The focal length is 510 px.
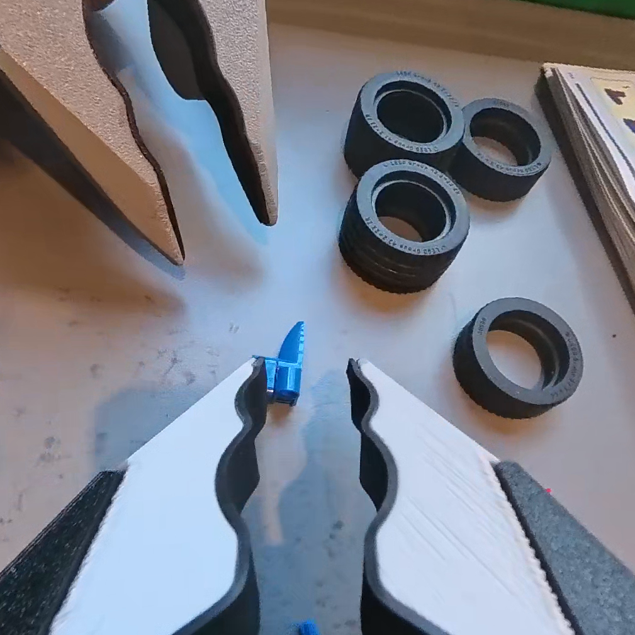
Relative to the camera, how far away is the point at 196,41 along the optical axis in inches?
6.39

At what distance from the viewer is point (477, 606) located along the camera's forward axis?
6.3 centimetres

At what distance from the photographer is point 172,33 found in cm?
18.5

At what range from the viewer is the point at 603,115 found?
0.24 m

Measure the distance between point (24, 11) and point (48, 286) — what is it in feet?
0.24

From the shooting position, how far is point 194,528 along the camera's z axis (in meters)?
0.08

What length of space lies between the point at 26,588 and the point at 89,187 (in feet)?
0.52

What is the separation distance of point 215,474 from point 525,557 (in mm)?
54

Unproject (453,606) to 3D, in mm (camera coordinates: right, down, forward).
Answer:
(19, 40, 63)

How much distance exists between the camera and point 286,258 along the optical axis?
19.4 centimetres

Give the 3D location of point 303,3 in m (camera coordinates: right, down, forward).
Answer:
(-0.007, -0.139, 0.268)

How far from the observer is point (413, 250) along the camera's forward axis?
177 millimetres

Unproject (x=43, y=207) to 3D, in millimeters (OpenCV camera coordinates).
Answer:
(-95, -35, 185)

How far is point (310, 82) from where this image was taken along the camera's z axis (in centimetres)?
24.3

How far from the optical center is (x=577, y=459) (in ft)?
0.57
